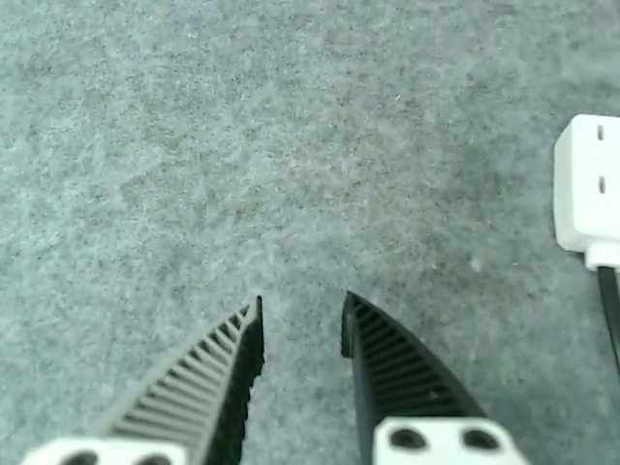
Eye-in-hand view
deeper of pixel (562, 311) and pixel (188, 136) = pixel (188, 136)
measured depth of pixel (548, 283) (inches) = 6.5
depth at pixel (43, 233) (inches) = 7.4
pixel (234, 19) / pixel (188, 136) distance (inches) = 2.4
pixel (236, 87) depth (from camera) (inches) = 7.8
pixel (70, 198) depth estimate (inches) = 7.5
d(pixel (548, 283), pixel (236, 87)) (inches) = 6.0
